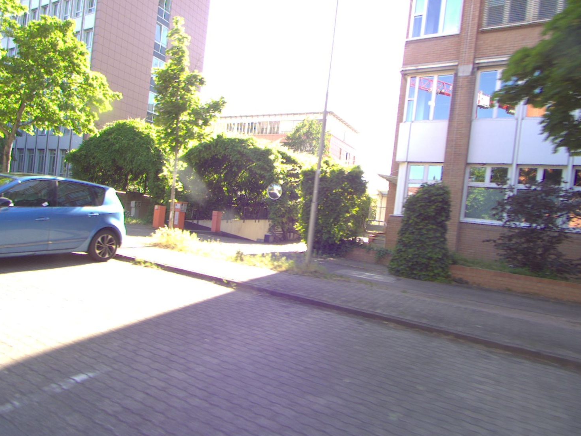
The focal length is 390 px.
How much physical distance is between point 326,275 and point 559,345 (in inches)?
176

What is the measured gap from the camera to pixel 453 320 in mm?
5841

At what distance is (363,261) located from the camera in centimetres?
1379

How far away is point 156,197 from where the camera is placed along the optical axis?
2310 centimetres

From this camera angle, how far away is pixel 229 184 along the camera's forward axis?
2637cm

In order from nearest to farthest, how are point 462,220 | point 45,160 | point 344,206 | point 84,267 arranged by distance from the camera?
point 84,267, point 344,206, point 462,220, point 45,160

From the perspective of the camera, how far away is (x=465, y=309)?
672 cm

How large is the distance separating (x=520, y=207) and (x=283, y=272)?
7632mm

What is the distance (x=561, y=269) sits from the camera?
11.2 m

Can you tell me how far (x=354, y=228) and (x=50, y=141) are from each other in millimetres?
33028

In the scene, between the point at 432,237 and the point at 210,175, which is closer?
the point at 432,237

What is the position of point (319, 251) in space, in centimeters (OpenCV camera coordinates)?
(105, 119, 1450)

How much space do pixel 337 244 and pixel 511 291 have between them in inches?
223

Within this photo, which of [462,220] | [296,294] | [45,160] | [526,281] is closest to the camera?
[296,294]

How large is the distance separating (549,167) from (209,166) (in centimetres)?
1734

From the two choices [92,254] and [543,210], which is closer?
[92,254]

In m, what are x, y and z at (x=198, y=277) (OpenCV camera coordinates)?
(-1.76, 1.10, 7.38)

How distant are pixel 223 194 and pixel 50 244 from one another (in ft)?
68.6

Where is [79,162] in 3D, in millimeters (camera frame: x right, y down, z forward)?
(-14541, -3699, 26357)

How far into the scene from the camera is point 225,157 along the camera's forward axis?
940 inches

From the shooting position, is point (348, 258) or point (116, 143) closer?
point (348, 258)

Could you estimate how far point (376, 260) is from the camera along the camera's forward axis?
13.2 meters

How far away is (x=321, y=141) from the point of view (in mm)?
9118
